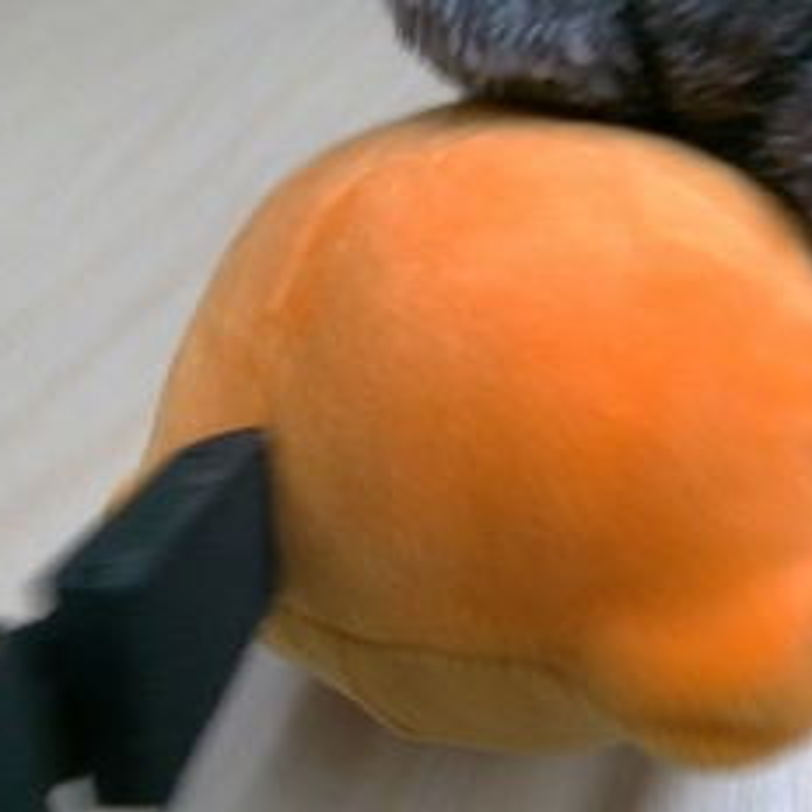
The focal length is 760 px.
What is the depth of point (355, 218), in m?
0.09
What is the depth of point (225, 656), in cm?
7.6
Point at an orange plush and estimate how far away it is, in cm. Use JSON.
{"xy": [575, 386], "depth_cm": 7.2}
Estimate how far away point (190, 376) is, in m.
0.10
